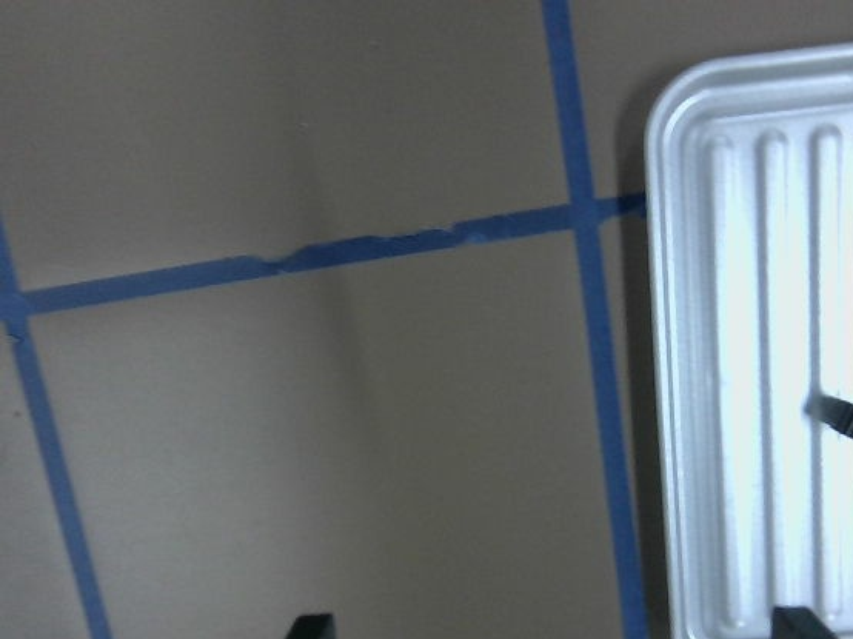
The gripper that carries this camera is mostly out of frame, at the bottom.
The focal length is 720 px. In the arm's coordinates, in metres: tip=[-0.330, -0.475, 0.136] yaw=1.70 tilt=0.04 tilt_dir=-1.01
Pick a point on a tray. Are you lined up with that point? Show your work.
Tray: at (816, 176)
Spot straight below the gripper: (538, 460)
Error right in the picture ≈ 0.110 m
Error up in the picture ≈ 0.115 m
Picture right, in the arm's axes = (cos(yaw), sin(yaw)) = (cos(1.70), sin(1.70)) = (-0.129, 0.992)
Picture up, in the arm's axes = (-sin(yaw), cos(yaw)) = (-0.992, -0.129)
Move = error right × picture right + error up × picture up = 0.110 × (-0.129, 0.992) + 0.115 × (-0.992, -0.129) = (-0.128, 0.094) m
New position = tip + move = (-0.330, -0.475) + (-0.128, 0.094) = (-0.458, -0.381) m
Distance to move = √((-0.128)² + 0.094²) = 0.159 m
Lined up (within 0.02 m)? 0.159 ≥ 0.02, so no
